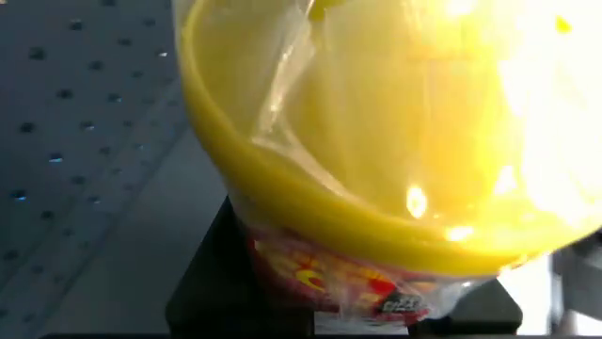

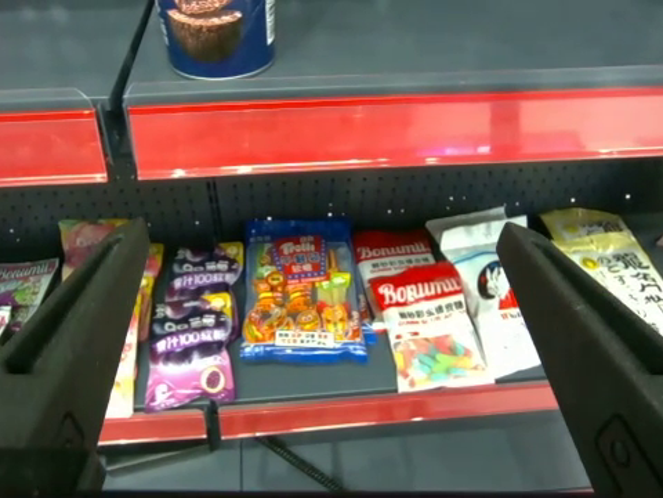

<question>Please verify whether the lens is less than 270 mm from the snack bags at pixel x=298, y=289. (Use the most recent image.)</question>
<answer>No</answer>
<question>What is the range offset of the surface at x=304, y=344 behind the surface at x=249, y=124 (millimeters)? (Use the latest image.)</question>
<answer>318 mm</answer>
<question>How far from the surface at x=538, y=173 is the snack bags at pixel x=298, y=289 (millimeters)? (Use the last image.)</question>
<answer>413 mm</answer>
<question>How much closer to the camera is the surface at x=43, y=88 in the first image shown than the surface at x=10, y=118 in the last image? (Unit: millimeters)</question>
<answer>76 mm</answer>
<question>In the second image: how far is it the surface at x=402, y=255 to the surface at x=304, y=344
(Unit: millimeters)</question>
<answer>217 mm</answer>
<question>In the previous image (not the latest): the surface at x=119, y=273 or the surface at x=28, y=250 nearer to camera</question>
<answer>The surface at x=28, y=250</answer>
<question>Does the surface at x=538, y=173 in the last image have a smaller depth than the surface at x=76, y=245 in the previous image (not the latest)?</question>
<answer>No</answer>
